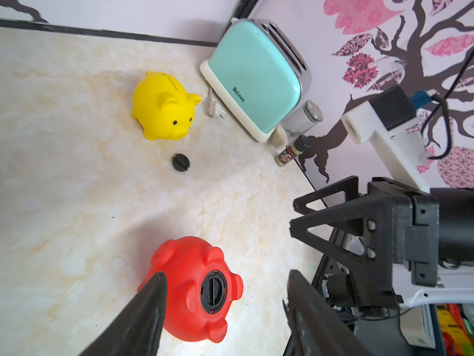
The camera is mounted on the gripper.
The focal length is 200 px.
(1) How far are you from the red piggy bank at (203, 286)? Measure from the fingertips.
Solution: 16.1 cm
